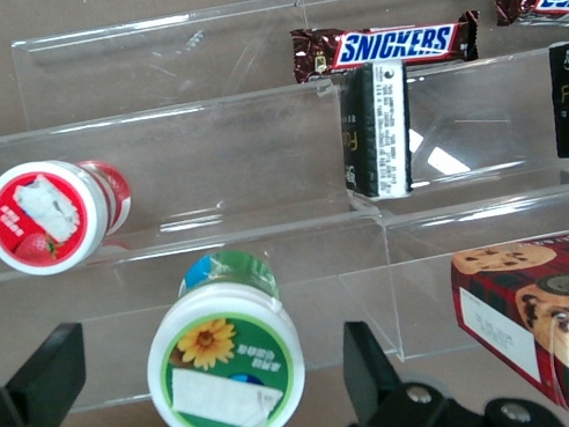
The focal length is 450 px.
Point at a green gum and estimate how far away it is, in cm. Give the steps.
Position in the image: (226, 363)
Edge pixels: (163, 319), (303, 390)
Span in the image = sqrt((303 - 163)^2 + (390 - 319)^2) = 157 px
Physical span ≈ 5.4 cm
Distance from the camera = focal length * physical span / span in the image = 450 * 5.4 / 157 = 15.5 cm
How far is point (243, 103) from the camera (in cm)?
30.9
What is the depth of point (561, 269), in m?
0.19
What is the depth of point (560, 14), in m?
0.34
